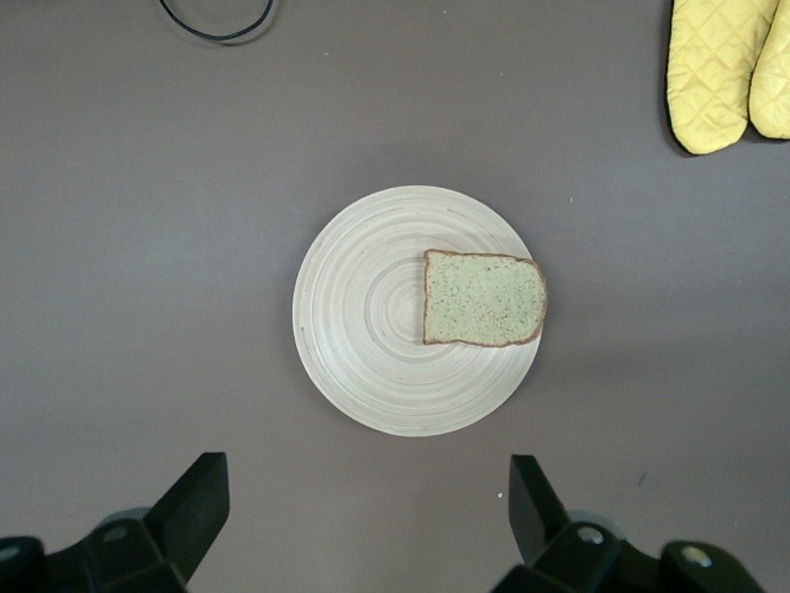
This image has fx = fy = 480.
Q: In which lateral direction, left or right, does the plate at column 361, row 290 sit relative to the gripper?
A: For the plate at column 361, row 290, it's left.
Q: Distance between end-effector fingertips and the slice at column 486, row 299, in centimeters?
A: Looks like 42.4 cm.
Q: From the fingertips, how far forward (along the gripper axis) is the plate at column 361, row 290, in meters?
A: About 0.438 m, forward only.
